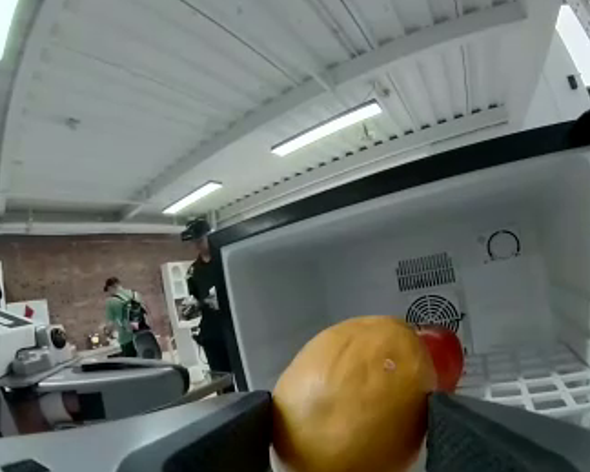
sensor-to-apple seen at (445, 356) distance: 0.7ft
how much farther the spot at pixel (294, 77) is than the spot at pixel (270, 318): 6.4ft
sensor-to-spot at pixel (498, 201) distance: 0.8ft
